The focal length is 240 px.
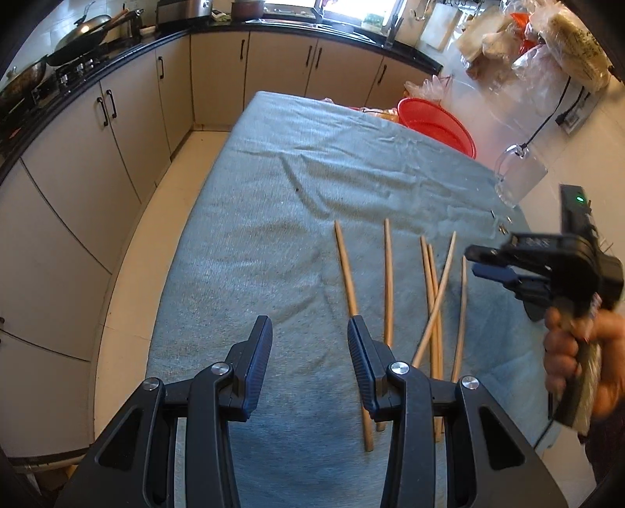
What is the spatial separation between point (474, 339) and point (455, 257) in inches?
4.64

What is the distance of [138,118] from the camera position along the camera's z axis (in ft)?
2.303

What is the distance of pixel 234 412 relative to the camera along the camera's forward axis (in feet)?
0.213

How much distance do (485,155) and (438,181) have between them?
0.616 meters

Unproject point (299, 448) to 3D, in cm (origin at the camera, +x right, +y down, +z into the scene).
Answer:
(-0.9, 15.5, 15.3)

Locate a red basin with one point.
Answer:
(438, 125)

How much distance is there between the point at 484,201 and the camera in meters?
0.397

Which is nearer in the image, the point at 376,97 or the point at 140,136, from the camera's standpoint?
the point at 140,136

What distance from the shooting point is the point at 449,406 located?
0.204 feet

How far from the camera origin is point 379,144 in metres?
0.384

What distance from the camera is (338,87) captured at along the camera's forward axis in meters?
1.116

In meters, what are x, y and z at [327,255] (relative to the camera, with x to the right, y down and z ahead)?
(0.017, -0.005, 0.247)

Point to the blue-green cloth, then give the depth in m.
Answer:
(281, 242), 0.242 m

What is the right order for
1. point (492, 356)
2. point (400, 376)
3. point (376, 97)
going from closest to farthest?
point (400, 376), point (492, 356), point (376, 97)

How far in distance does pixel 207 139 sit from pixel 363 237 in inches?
60.29

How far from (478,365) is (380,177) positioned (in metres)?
0.294

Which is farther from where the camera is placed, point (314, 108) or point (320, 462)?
point (314, 108)

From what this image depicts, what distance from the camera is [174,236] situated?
1.001m

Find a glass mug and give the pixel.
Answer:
(520, 184)

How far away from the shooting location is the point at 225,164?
27.8 cm
